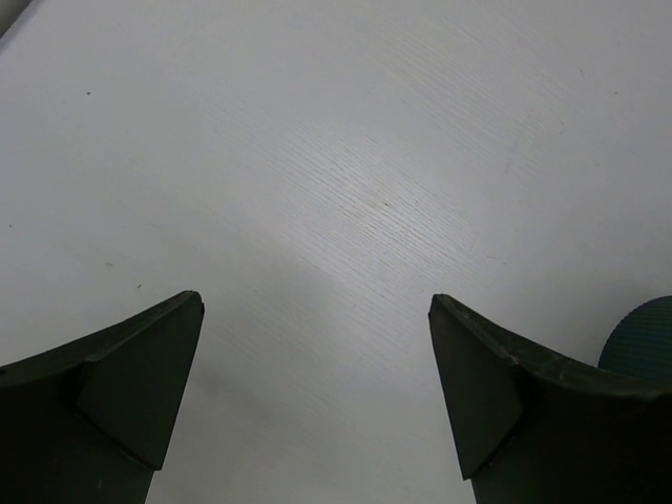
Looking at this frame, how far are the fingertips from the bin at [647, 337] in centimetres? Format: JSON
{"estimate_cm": 29.5}
